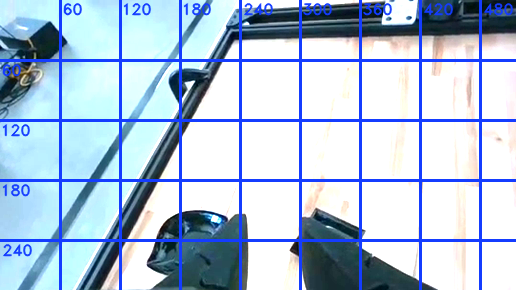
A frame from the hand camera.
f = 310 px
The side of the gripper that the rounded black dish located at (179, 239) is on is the left.
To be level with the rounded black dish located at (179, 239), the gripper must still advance twenty-four centimetres.
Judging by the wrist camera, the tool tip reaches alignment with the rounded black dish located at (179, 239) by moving down.
